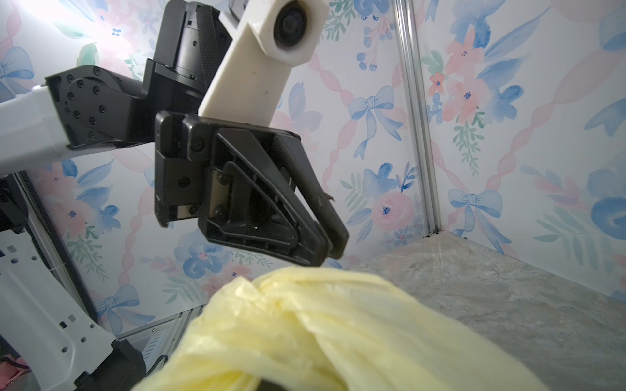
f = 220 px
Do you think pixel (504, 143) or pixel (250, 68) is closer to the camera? pixel (250, 68)
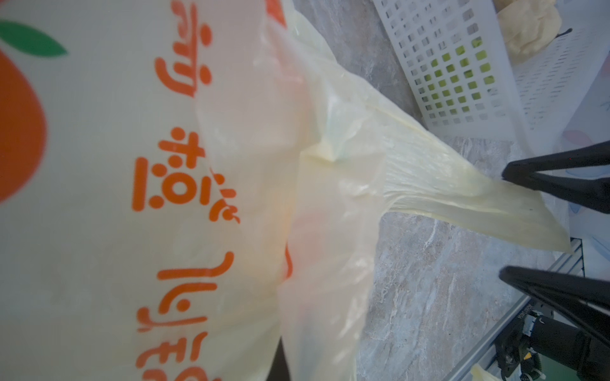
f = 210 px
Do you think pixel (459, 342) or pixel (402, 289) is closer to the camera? pixel (402, 289)
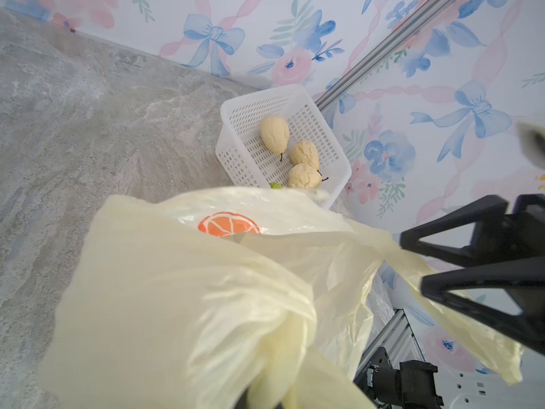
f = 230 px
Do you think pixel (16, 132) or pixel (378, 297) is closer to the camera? pixel (16, 132)
